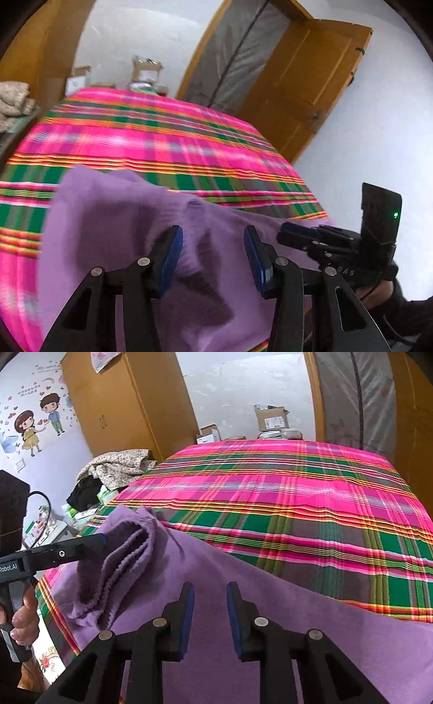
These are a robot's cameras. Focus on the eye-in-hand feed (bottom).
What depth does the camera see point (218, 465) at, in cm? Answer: 44
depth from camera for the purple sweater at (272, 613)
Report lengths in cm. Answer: 13
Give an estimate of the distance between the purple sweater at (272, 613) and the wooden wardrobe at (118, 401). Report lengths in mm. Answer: 1337
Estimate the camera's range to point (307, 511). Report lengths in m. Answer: 0.24
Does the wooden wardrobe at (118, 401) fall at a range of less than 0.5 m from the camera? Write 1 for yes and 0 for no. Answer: 0
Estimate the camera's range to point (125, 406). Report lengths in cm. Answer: 85
